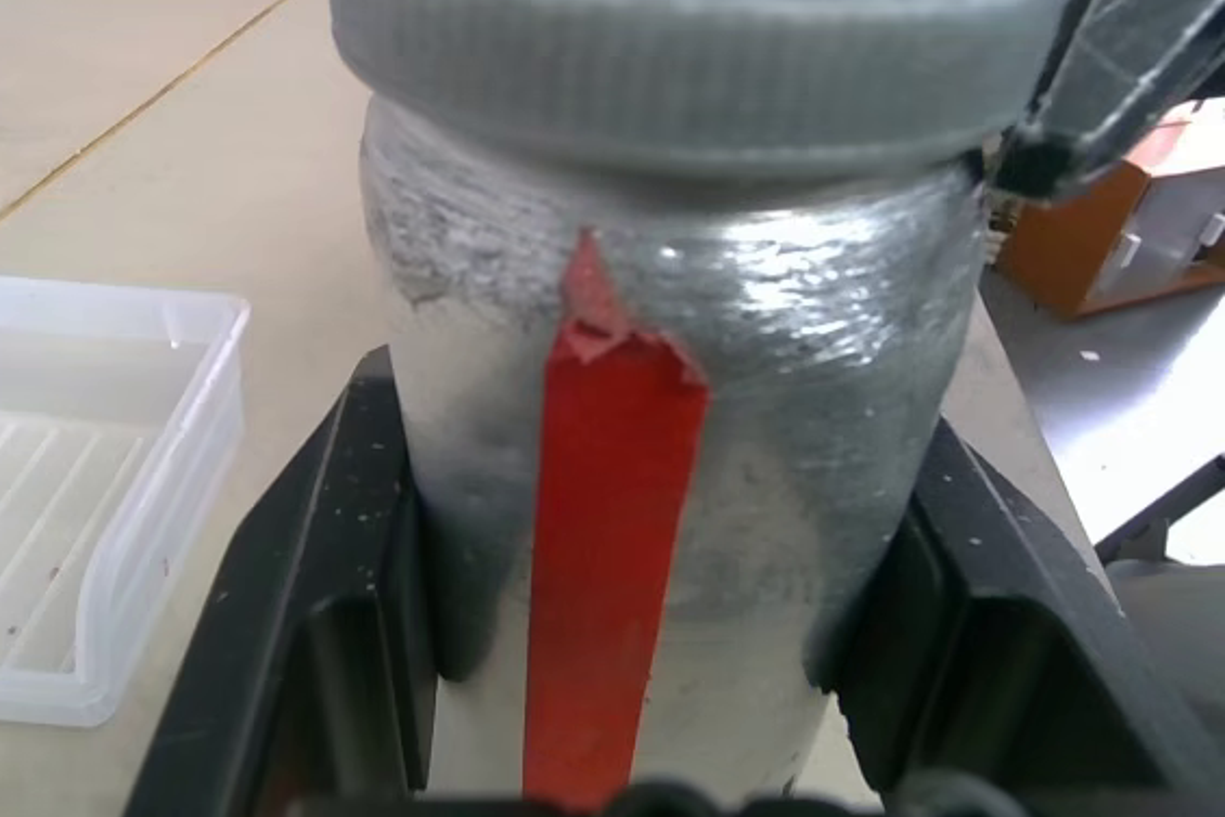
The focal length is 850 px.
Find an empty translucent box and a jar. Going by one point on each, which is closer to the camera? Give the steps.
Empty translucent box: at (35, 497), depth ≈ 22.6 cm
Jar: at (662, 497), depth ≈ 5.6 cm
Depths: 5.6 < 22.6
Closer: jar
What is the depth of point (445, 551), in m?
0.068
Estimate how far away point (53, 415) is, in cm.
24.7
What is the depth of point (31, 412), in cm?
24.7
